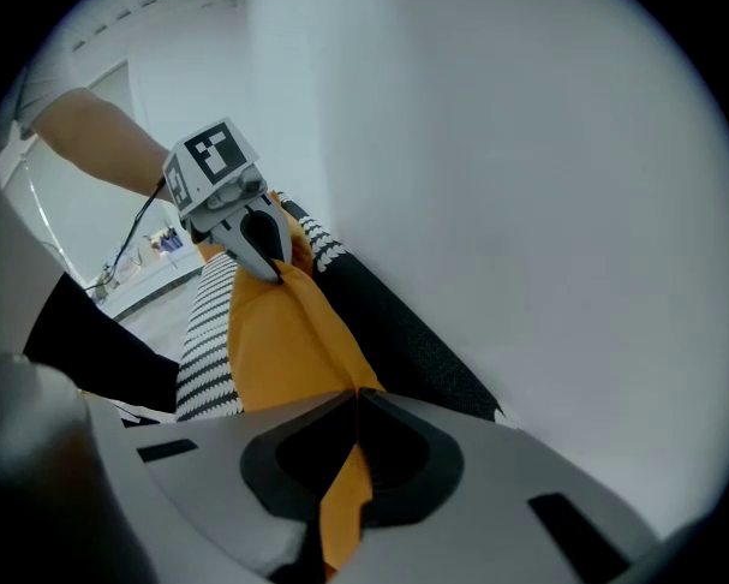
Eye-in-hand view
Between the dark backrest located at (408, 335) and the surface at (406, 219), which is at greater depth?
the dark backrest located at (408, 335)

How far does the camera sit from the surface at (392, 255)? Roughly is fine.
roughly 25 centimeters

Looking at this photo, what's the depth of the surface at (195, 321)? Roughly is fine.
roughly 63 centimeters

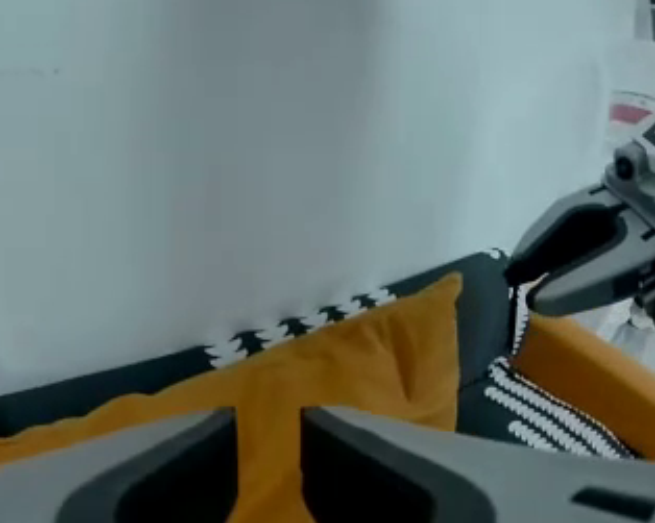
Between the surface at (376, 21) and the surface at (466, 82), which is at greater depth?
the surface at (466, 82)

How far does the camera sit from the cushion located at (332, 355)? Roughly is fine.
roughly 30 centimeters

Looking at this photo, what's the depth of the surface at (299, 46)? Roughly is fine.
roughly 28 centimeters

